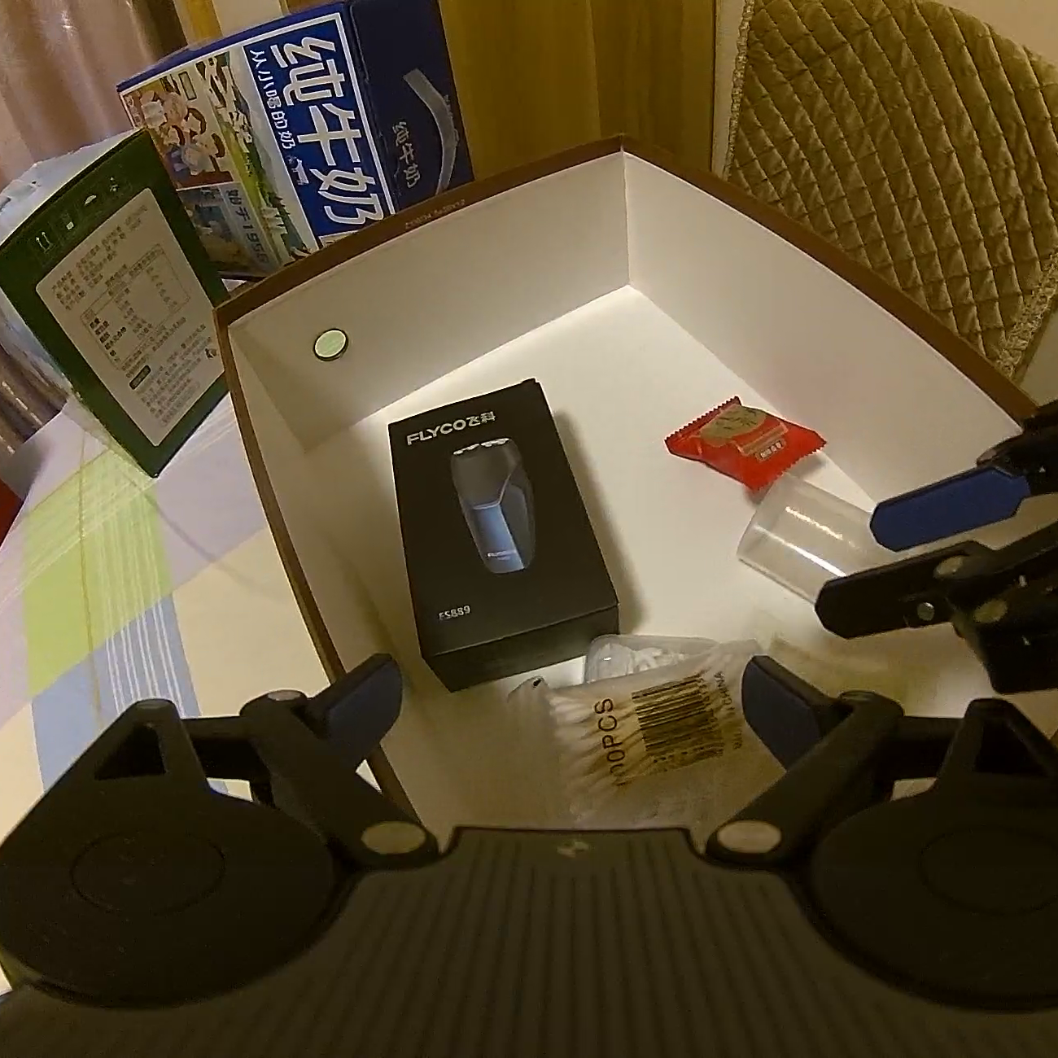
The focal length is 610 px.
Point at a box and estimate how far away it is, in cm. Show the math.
Position in the image: (509, 582)
Edges: (406, 564), (584, 508)
Apparent size = √((584 - 406)² + (564 - 508)²) = 187 px
Real size ≈ 7.8 cm
Distance = focal length × real size / apparent size = 610 × 7.8 / 187 = 25.4 cm
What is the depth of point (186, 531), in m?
0.322
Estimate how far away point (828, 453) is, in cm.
30.7
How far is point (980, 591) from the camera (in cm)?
11.1
